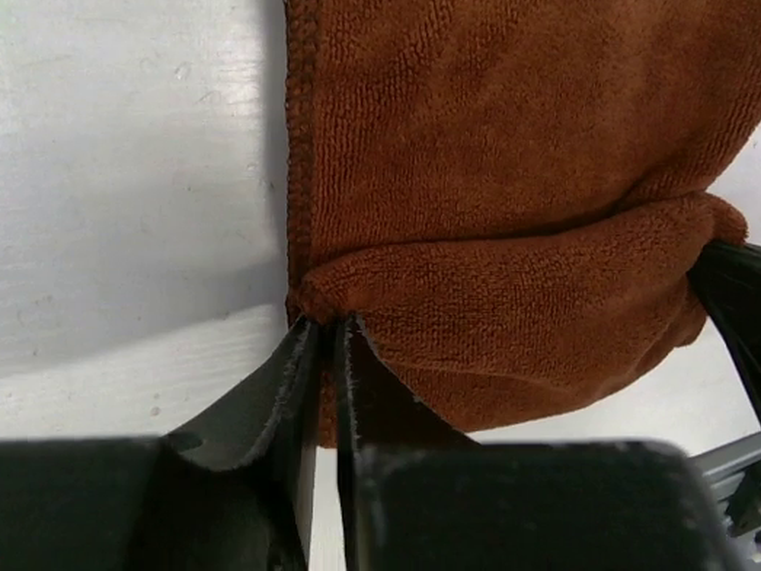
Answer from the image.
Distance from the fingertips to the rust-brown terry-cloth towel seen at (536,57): 8.5 cm.
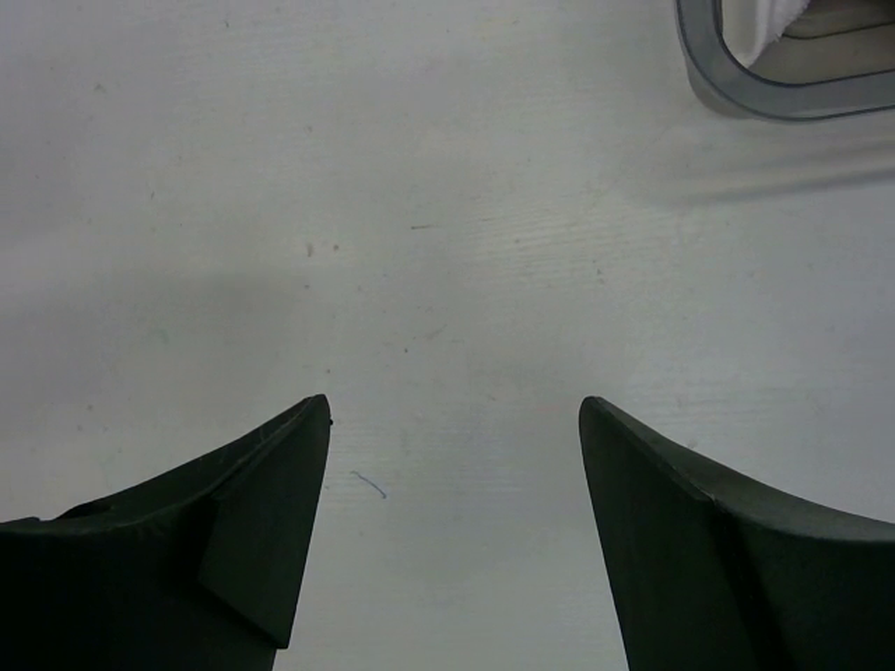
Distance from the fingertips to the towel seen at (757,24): 22.2 cm.
